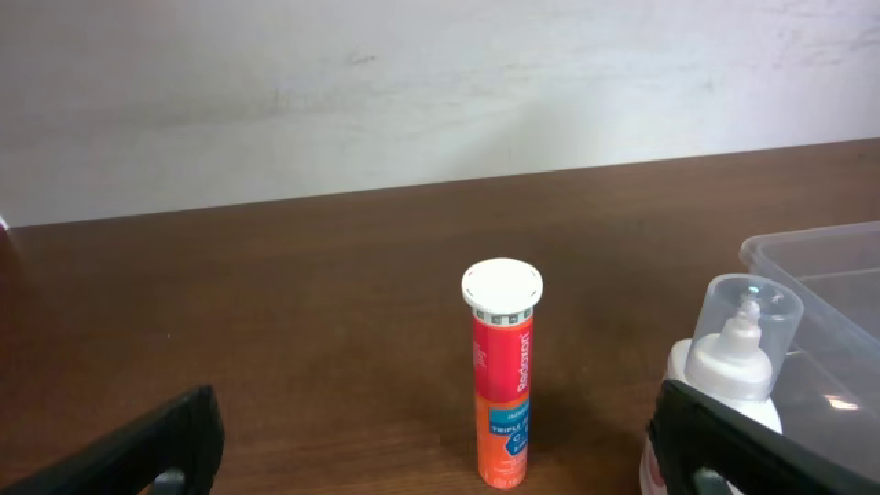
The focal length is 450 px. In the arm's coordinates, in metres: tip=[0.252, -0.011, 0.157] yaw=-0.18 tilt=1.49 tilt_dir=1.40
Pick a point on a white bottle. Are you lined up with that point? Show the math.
White bottle: pixel (725, 363)
Where the gripper would land if lowered vertically: below the picture
Gap right in the picture ≈ 0.115 m
Gap up in the picture ≈ 0.072 m
Picture right, in the arm's axes = (cos(yaw), sin(yaw)) = (cos(-0.18), sin(-0.18)) = (0.984, -0.179)
Picture up, in the arm's axes = (-sin(yaw), cos(yaw)) = (0.179, 0.984)
Move = gap right * picture right + gap up * picture up = 0.115 * (0.984, -0.179) + 0.072 * (0.179, 0.984) = (0.126, 0.050) m
Target = tip + move = (0.252, -0.011) + (0.126, 0.050) = (0.378, 0.039) m
Distance to move = sqrt(0.126^2 + 0.050^2) = 0.136 m
Lined up (within 0.02 m)? 0.136 >= 0.02, so no
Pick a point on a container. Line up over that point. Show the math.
Container: pixel (822, 260)
Where the gripper would land if lowered vertically: below the picture
Gap right in the picture ≈ 0.224 m
Gap up in the picture ≈ 0.161 m
Picture right, in the arm's axes = (cos(yaw), sin(yaw)) = (cos(-0.18), sin(-0.18)) = (0.984, -0.179)
Picture up, in the arm's axes = (-sin(yaw), cos(yaw)) = (0.179, 0.984)
Move = gap right * picture right + gap up * picture up = 0.224 * (0.984, -0.179) + 0.161 * (0.179, 0.984) = (0.249, 0.118) m
Target = tip + move = (0.252, -0.011) + (0.249, 0.118) = (0.501, 0.107) m
Distance to move = sqrt(0.249^2 + 0.118^2) = 0.276 m
Lined up before moving (within 0.02 m)? 0.276 >= 0.02, so no
